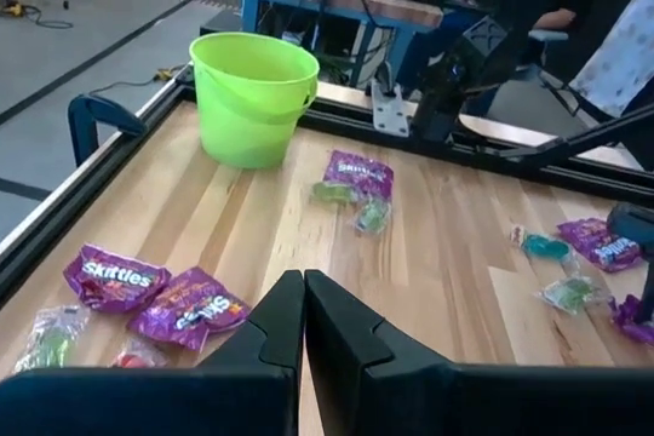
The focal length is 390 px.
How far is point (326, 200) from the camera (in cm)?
44.9
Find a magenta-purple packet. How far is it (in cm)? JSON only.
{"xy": [611, 252], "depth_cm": 43.8}
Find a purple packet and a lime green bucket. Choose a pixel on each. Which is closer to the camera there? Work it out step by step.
Purple packet: pixel (115, 282), depth ≈ 31.5 cm
Lime green bucket: pixel (271, 72), depth ≈ 50.5 cm
Comparison: 31.5 < 50.5
Answer: purple packet
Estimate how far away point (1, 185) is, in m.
1.62
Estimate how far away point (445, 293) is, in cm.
37.0
